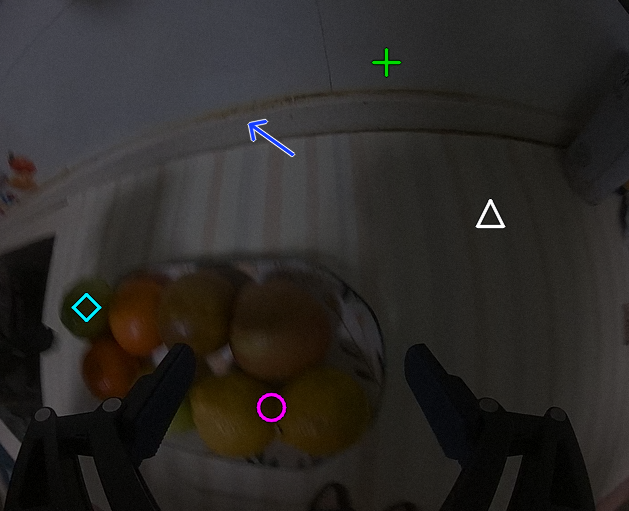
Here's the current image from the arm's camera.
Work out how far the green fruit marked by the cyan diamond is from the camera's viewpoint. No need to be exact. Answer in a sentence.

That's 18 cm.

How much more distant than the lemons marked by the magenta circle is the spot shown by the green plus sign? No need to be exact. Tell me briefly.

Approximately 4 cm.

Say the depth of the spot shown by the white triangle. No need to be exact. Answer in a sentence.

That's 22 cm.

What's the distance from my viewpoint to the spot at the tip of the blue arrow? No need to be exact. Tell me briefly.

Roughly 25 cm from the viewpoint.

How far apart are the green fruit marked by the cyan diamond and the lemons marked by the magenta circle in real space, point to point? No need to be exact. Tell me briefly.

Roughly 18 cm.

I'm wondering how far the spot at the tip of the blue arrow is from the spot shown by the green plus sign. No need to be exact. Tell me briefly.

Estimated: 14 cm.

